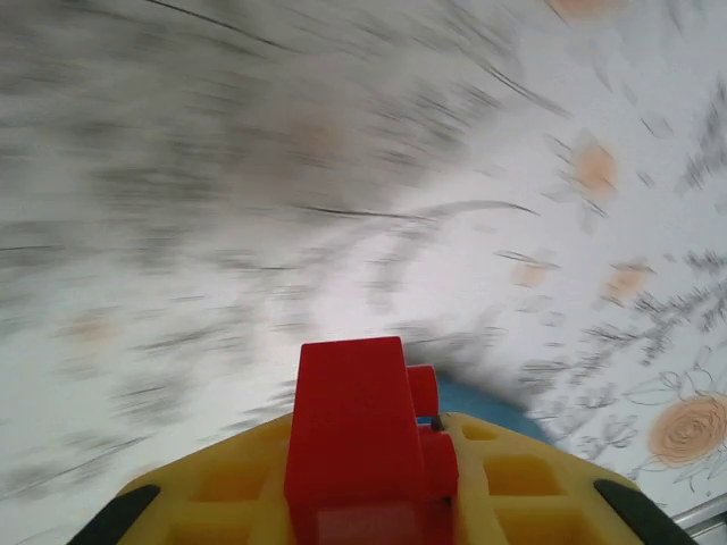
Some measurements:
measured distance the red brick at [354, 414] to point [417, 145]: 0.09 m
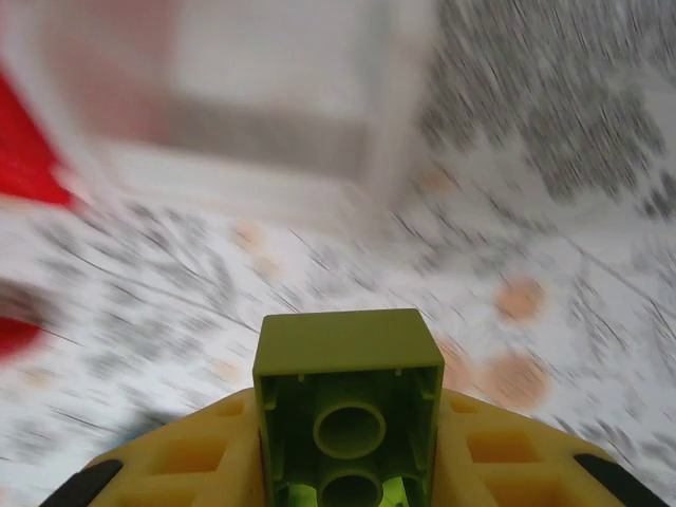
measured distance point [24, 316] to the lime green brick at [348, 364]: 0.21 m
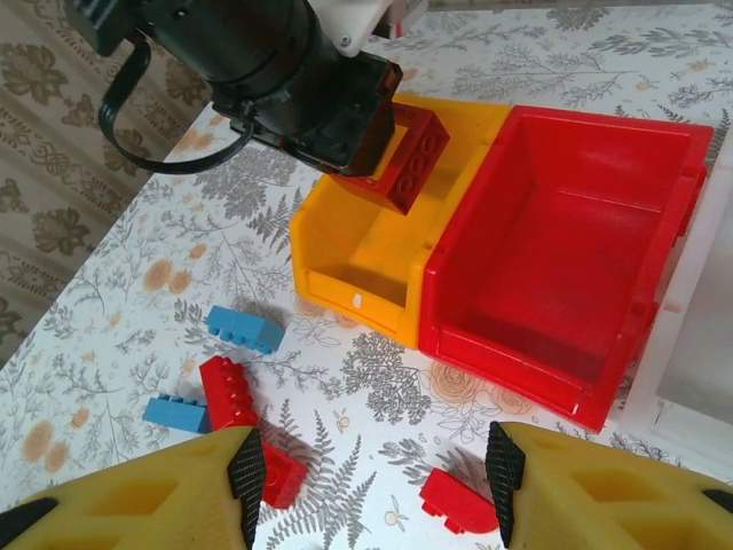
measured distance point [354, 426] to the frame brick at [404, 155]: 0.20 m
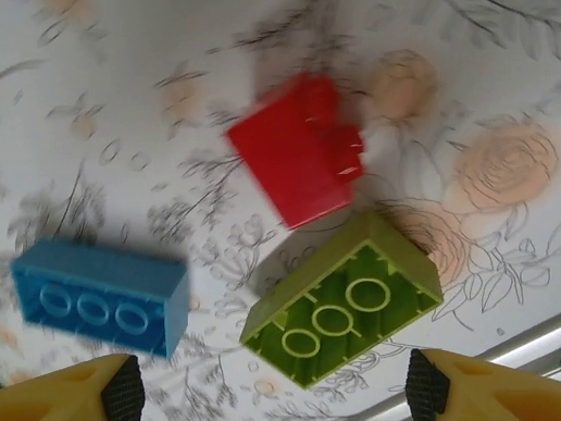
measured distance point [240, 36] to the lime brick at [343, 301]: 0.09 m
